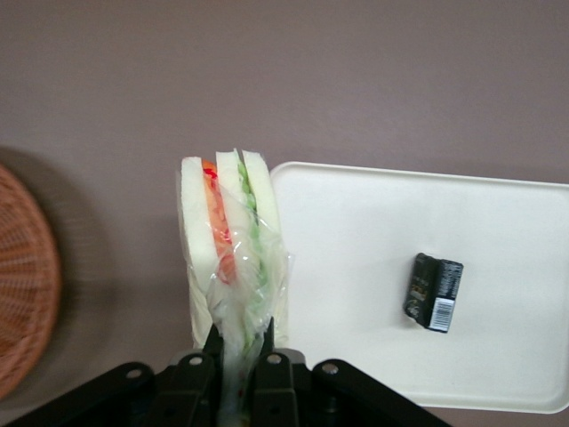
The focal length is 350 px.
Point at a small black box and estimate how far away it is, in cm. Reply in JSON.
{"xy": [433, 292], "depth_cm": 34.7}
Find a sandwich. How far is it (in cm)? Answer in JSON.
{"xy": [231, 240], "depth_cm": 16.2}
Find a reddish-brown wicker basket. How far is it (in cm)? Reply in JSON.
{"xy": [22, 285], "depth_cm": 36.9}
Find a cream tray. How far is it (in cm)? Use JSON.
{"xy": [356, 267], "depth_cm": 39.2}
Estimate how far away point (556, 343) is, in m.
0.402
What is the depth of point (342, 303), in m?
0.393
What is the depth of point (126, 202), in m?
0.385
